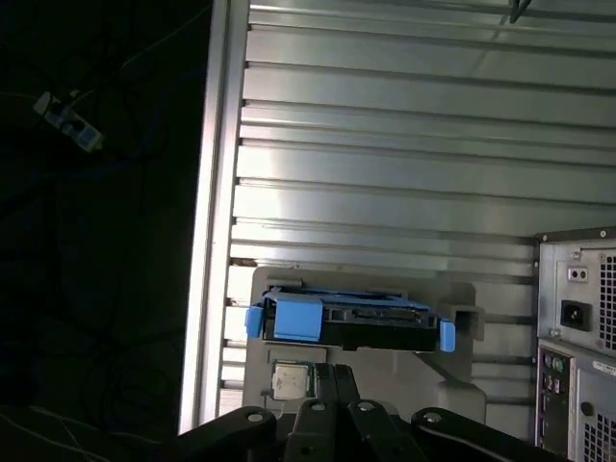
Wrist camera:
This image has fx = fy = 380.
[request] 60 cm — is the small chip at (290, 380) closer than that to the camera? (yes/no)
[reply] Yes.
[request] Which is more close to camera, the point at (302, 445) or the grey holder plate at (366, 283)?
[reply] The point at (302, 445).
[request] Estimate the distance from the camera to the point at (208, 18).
[reply] 124 cm or so.
[request] What distance separates the point at (458, 74) from the camera?
[reply] Around 39 cm.
[request] Does the gap between the lens and the point at (285, 253) exceed 30 cm? (yes/no)
[reply] Yes.
